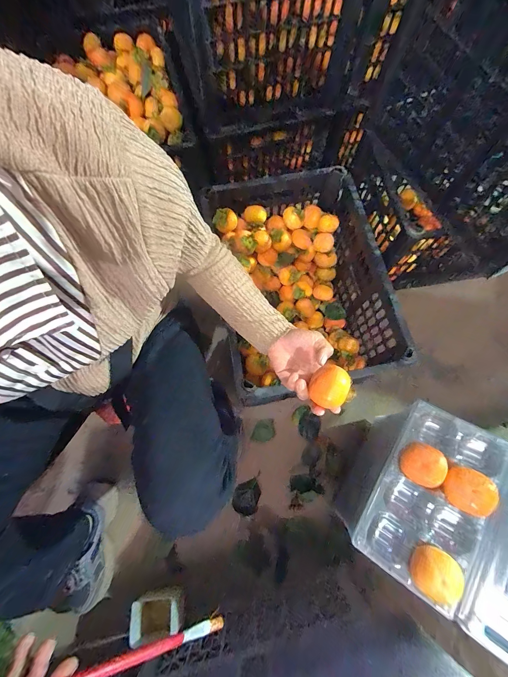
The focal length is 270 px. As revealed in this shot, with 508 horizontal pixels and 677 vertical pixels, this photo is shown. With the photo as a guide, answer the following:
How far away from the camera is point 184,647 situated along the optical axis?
0.531 m

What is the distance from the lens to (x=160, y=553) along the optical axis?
2.233 ft

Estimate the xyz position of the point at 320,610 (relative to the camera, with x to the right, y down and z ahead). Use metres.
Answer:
(0.130, 0.528, 0.531)

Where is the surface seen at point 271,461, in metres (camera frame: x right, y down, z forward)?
(0.047, 0.329, 0.731)

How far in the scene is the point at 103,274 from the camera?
0.243 meters

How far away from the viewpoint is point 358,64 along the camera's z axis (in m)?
0.649

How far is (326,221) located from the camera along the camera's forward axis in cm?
69.6

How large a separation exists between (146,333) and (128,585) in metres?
0.611

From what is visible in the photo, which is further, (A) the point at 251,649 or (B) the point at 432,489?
(A) the point at 251,649

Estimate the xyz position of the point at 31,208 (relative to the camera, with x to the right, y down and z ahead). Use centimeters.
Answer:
(-14.0, -8.2, 17.2)

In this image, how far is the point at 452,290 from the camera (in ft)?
2.899

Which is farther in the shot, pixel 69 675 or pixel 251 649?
pixel 251 649

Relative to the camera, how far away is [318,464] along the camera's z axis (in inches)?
28.03

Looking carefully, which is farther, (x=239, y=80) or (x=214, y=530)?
(x=214, y=530)

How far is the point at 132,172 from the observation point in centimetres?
19.8

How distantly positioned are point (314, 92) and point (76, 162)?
0.736 metres

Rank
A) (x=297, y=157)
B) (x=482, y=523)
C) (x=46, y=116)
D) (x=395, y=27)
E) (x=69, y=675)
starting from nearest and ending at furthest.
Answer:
(x=46, y=116)
(x=69, y=675)
(x=482, y=523)
(x=395, y=27)
(x=297, y=157)

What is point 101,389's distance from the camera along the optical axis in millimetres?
433

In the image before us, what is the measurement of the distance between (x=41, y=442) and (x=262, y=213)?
647 mm

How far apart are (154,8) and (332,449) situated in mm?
1352

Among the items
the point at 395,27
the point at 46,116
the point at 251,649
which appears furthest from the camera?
the point at 395,27

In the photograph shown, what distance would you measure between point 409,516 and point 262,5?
35.89 inches

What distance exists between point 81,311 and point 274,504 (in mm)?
646
